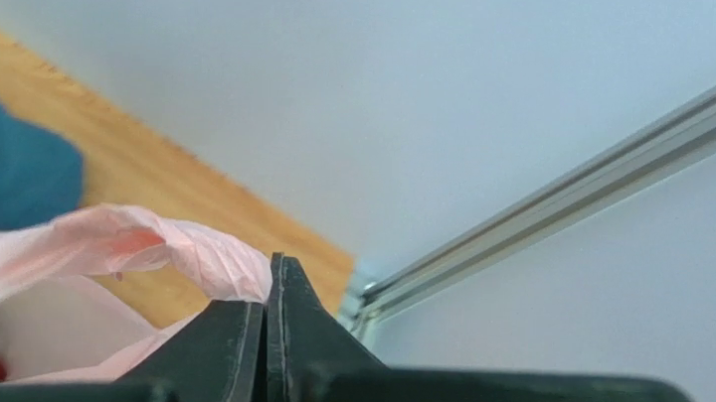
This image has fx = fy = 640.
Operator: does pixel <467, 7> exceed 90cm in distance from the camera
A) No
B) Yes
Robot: A
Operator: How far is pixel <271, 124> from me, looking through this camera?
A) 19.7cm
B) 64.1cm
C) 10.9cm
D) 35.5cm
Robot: B
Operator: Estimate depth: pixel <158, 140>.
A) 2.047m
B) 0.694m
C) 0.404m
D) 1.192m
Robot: B
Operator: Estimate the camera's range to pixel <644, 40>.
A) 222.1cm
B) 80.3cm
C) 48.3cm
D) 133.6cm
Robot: C
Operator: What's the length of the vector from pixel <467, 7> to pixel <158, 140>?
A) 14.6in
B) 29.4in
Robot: A
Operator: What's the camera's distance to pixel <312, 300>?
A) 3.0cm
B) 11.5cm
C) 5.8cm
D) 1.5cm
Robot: B
